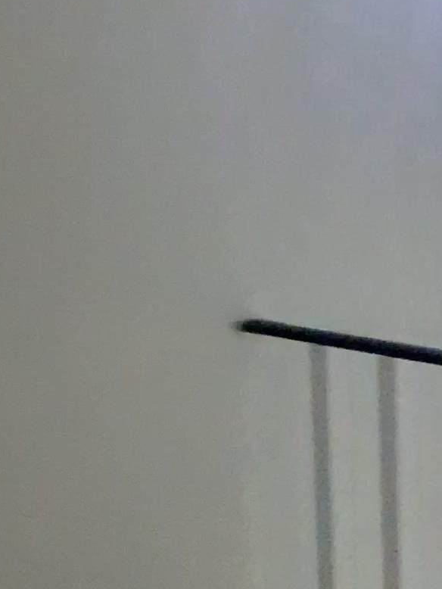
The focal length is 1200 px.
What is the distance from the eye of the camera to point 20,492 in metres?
1.94

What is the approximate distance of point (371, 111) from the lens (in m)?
2.51

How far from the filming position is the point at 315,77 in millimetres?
2360

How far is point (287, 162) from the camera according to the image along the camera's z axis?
2330mm

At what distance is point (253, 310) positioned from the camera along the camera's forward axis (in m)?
2.31

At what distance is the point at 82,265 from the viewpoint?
1983 mm

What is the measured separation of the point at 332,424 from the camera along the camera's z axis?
2.55m

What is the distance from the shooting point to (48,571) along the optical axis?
79.2 inches
